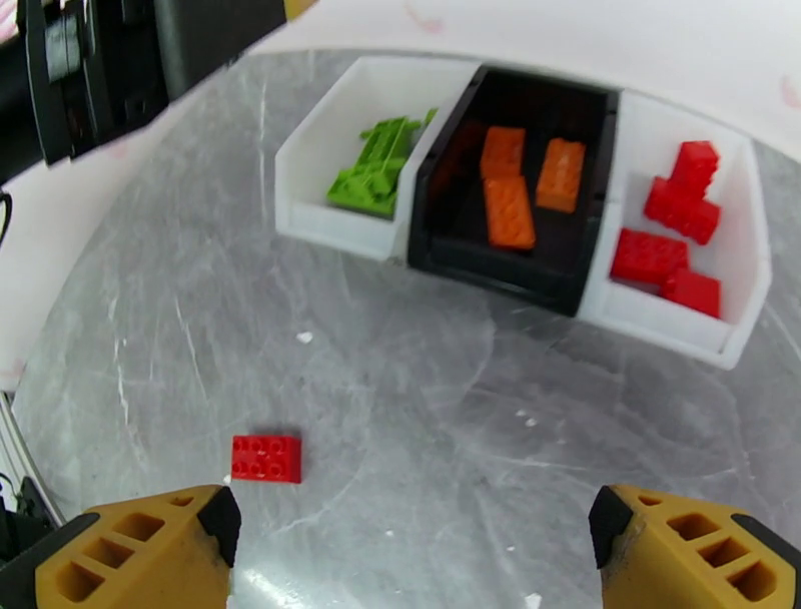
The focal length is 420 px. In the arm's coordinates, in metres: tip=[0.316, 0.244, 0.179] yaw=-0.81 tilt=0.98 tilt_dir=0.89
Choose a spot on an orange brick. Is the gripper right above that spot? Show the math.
Orange brick: at (560, 176)
Where the gripper would land: (467, 513)
Error right in the image ≈ 0.093 m
Error up in the image ≈ 0.237 m
Image right, in the arm's axes = (cos(yaw), sin(yaw)) = (cos(-0.81), sin(-0.81)) = (0.689, -0.724)
Image up, in the arm's axes = (-sin(yaw), cos(yaw)) = (0.724, 0.689)
Move = error right · image right + error up · image up = 0.093 · (0.689, -0.724) + 0.237 · (0.724, 0.689) = (0.236, 0.096) m
Goal = tip + move = (0.316, 0.244) + (0.236, 0.096) = (0.552, 0.340) m
Distance to move = √(0.236² + 0.096²) = 0.255 m
Lined up (within 0.02 m)? 0.255 ≥ 0.02, so no
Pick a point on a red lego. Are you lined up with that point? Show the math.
Red lego: at (262, 458)
Where the gripper would land: (467, 513)
Error right in the image ≈ -0.135 m
Error up in the image ≈ 0.034 m
Image right, in the arm's axes = (cos(yaw), sin(yaw)) = (cos(-0.81), sin(-0.81)) = (0.689, -0.724)
Image up, in the arm's axes = (-sin(yaw), cos(yaw)) = (0.724, 0.689)
Move = error right · image right + error up · image up = -0.135 · (0.689, -0.724) + 0.034 · (0.724, 0.689) = (-0.068, 0.121) m
Goal = tip + move = (0.316, 0.244) + (-0.068, 0.121) = (0.248, 0.365) m
Distance to move = √((-0.068)² + 0.121²) = 0.139 m
Lined up (within 0.02 m)? 0.139 ≥ 0.02, so no
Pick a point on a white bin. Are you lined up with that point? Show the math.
White bin: at (379, 87)
Where the gripper would land: (467, 513)
Error right in the image ≈ -0.052 m
Error up in the image ≈ 0.362 m
Image right, in the arm's axes = (cos(yaw), sin(yaw)) = (cos(-0.81), sin(-0.81)) = (0.689, -0.724)
Image up, in the arm's axes = (-sin(yaw), cos(yaw)) = (0.724, 0.689)
Move = error right · image right + error up · image up = -0.052 · (0.689, -0.724) + 0.362 · (0.724, 0.689) = (0.226, 0.287) m
Goal = tip + move = (0.316, 0.244) + (0.226, 0.287) = (0.542, 0.531) m
Distance to move = √(0.226² + 0.287²) = 0.365 m
Lined up (within 0.02 m)? 0.365 ≥ 0.02, so no
